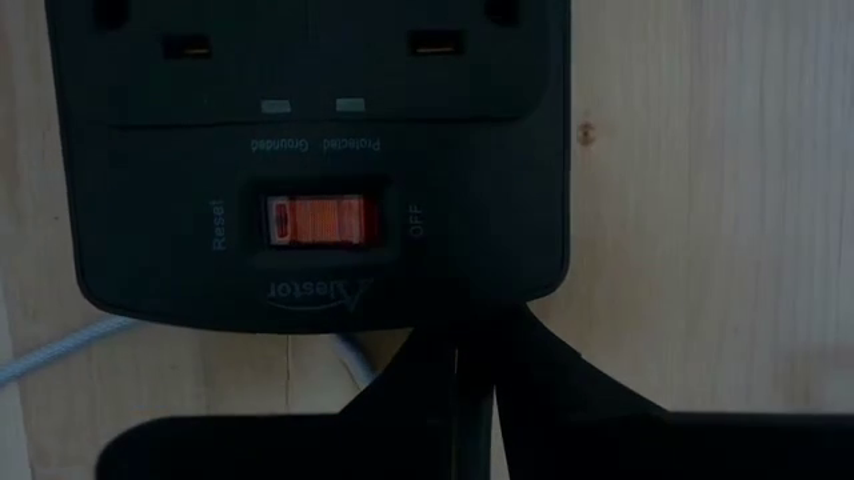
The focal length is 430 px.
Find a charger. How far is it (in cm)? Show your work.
Position in the image: (315, 142)
Edge pixels: (66, 166), (567, 166)
Size in pixels = 567 - 66 = 501 px
Actual size ≈ 9.0 cm
Depth = focal length · actual size / size in pixels = 430 · 9.0 / 501 = 7.7 cm
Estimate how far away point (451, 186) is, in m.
0.08
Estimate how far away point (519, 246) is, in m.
0.08
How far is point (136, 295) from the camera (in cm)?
7.9
